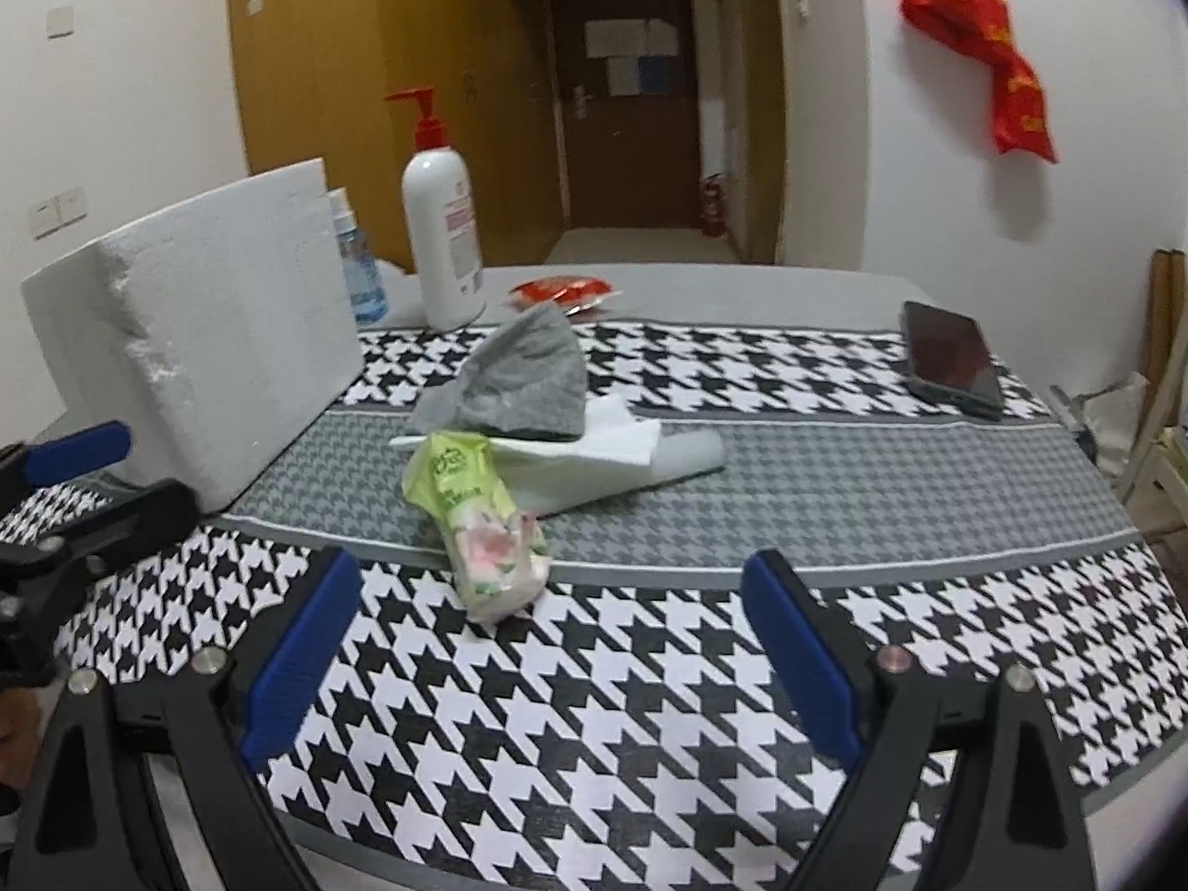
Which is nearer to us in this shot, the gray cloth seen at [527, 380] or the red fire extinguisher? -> The gray cloth.
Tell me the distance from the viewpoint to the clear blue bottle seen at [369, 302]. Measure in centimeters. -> 45.1 centimeters.
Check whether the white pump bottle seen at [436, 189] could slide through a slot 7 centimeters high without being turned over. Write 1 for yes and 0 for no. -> 0
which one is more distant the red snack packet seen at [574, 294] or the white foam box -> The red snack packet.
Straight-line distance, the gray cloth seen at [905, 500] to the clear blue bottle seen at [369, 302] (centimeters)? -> 44.7 centimeters.
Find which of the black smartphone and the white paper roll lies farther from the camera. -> The black smartphone.
